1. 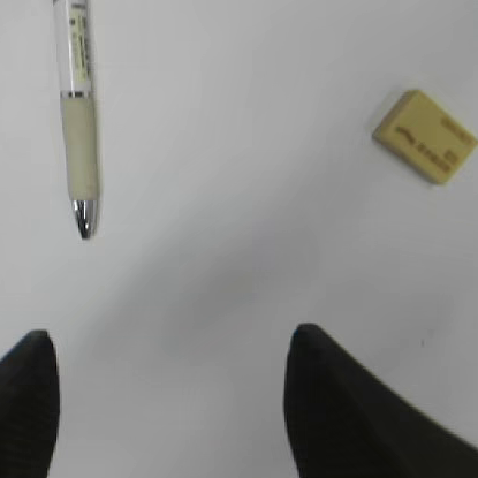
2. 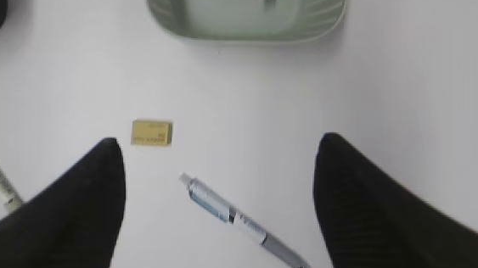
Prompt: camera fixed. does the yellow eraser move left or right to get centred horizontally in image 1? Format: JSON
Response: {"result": "left"}

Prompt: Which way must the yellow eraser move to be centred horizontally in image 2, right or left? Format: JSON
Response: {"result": "right"}

